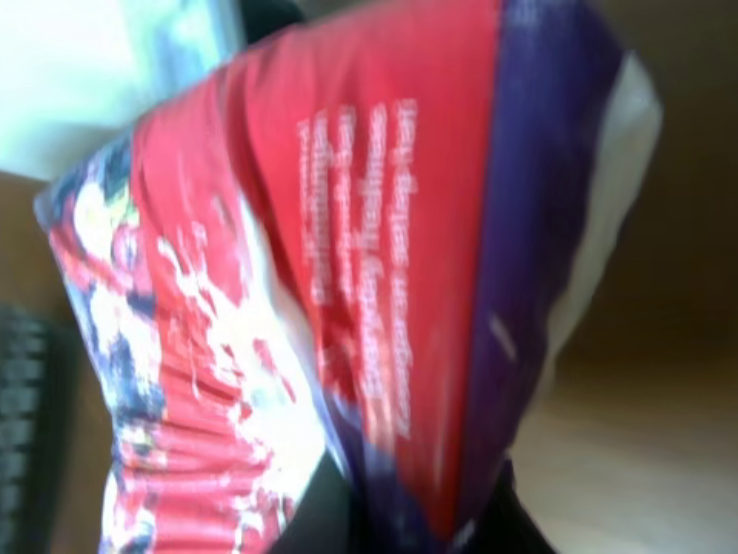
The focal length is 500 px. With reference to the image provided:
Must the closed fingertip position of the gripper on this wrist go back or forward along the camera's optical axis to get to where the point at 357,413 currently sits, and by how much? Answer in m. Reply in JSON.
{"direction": "back", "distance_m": 0.023}

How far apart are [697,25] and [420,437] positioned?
18.3cm

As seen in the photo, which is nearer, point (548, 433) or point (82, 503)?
point (548, 433)

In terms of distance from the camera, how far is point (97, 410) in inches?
22.63

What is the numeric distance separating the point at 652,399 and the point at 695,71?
0.113 metres

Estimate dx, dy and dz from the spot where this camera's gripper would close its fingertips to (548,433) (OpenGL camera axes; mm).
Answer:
(63, -24, -90)

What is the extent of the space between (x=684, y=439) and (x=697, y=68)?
0.407 feet

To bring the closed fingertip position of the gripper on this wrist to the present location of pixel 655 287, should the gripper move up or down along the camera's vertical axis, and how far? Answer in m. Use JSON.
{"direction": "up", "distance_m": 0.031}

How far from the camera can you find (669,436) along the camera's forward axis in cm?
15.4

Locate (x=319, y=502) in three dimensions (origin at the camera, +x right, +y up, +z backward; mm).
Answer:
(-6, -29, -63)

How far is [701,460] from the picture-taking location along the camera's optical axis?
0.147 m

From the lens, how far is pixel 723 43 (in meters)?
0.160

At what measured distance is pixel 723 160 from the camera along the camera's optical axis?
15.5 cm

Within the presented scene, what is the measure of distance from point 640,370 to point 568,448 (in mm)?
39

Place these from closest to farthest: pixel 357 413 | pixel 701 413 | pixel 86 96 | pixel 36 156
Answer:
pixel 357 413, pixel 701 413, pixel 86 96, pixel 36 156

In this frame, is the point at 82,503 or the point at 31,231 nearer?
the point at 82,503

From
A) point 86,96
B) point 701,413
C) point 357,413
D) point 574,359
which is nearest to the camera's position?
point 357,413

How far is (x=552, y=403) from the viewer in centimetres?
18.5

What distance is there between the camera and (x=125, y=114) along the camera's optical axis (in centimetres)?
60.7

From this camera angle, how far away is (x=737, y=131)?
15.4cm

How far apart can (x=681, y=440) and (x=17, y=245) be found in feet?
3.360

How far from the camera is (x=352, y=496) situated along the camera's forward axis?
0.066 metres

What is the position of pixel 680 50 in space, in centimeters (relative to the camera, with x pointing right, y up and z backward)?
(11.0, 8.0, -17.0)

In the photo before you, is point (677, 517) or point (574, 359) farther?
point (574, 359)

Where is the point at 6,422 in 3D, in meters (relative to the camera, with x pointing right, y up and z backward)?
(-0.394, -0.158, -0.557)

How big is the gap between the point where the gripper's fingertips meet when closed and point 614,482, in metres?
0.111

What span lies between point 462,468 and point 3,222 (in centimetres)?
103.5
